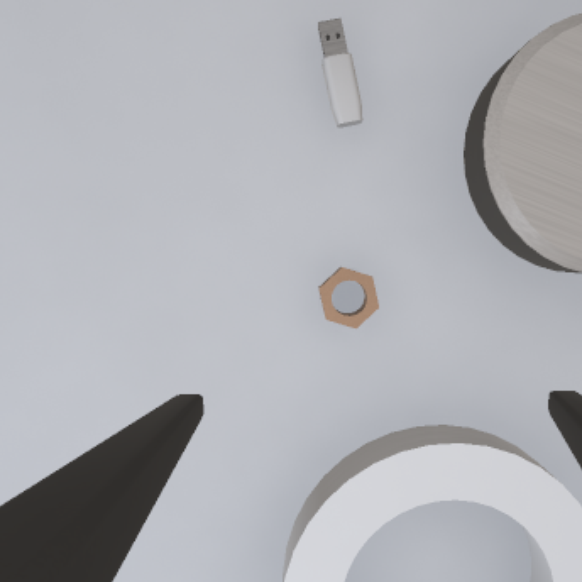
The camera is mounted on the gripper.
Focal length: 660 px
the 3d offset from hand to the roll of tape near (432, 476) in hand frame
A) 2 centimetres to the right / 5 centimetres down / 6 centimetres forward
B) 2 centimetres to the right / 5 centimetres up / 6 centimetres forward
A

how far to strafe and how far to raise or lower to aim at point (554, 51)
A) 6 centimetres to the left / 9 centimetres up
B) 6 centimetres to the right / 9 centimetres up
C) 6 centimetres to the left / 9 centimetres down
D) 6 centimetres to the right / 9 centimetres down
B

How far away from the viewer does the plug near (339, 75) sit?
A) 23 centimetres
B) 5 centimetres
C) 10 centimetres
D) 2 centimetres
A

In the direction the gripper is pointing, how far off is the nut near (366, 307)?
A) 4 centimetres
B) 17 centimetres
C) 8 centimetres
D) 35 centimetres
C

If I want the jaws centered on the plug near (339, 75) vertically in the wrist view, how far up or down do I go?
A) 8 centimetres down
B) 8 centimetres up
B

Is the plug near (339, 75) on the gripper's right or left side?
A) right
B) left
B

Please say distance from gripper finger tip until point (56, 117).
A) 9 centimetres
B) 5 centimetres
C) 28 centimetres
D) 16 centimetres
D

